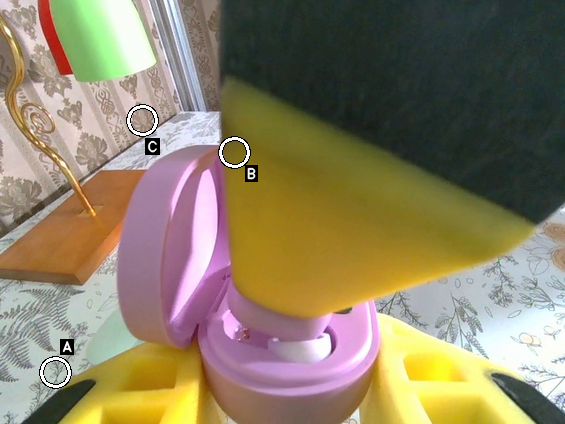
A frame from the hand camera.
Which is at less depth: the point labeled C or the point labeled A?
the point labeled A

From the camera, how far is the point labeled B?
0.034 metres

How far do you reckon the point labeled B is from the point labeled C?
0.743 metres

